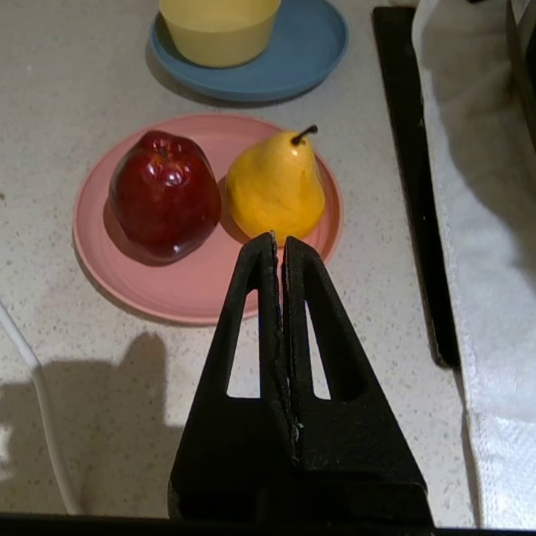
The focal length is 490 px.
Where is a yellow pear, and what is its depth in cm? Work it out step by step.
Position in the image: (275, 187)
Endpoints: (227, 194), (322, 182)
Size in the image = sqrt((322 - 227)^2 + (194 - 182)^2) = 96 px
Real size ≈ 6.6 cm
Distance = focal length * real size / size in the image = 490 * 6.6 / 96 = 33.7 cm
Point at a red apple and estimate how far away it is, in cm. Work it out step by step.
Position in the image: (164, 196)
Endpoints: (125, 156), (207, 238)
Size in the image = sqrt((207 - 125)^2 + (238 - 156)^2) = 116 px
Real size ≈ 7.6 cm
Distance = focal length * real size / size in the image = 490 * 7.6 / 116 = 32.1 cm
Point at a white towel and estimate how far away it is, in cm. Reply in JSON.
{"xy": [523, 358], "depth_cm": 31.3}
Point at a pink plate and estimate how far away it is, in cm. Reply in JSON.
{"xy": [188, 286], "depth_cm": 34.8}
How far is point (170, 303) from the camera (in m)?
0.34
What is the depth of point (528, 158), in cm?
40.3
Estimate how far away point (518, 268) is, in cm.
34.7
